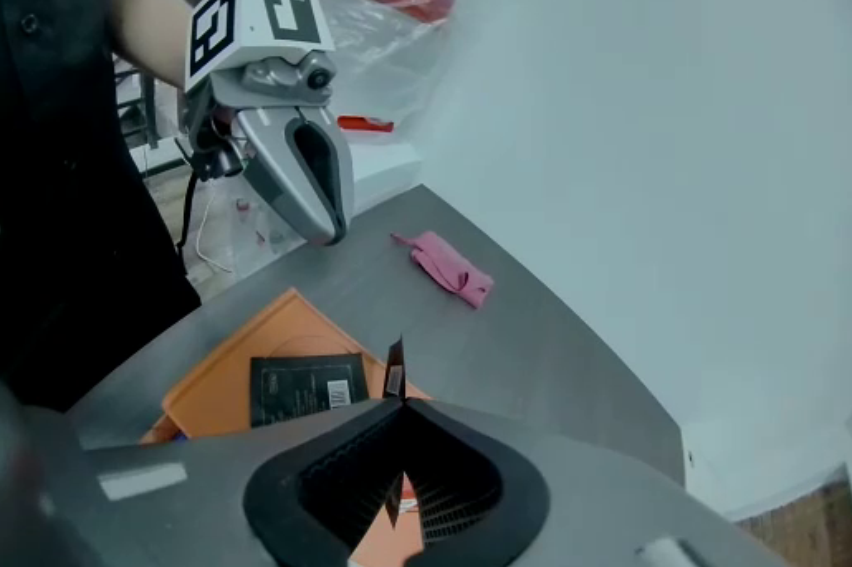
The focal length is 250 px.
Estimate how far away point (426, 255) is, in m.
0.41
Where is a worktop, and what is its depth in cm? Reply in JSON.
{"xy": [543, 347], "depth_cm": 43.4}
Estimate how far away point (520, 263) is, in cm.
57.9
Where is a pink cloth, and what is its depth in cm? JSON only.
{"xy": [450, 268], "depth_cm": 41.5}
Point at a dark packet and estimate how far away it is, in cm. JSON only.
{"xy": [295, 389], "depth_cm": 17.0}
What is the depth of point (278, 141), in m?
0.14
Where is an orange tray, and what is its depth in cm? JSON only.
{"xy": [229, 374], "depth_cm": 15.4}
